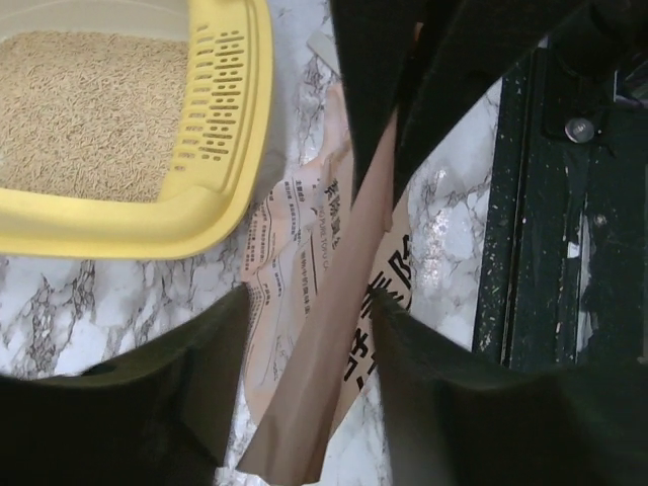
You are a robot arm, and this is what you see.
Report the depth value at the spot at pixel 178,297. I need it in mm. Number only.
381
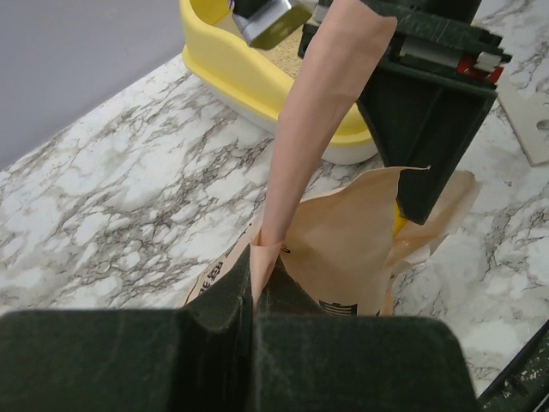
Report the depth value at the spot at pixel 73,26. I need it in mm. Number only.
542
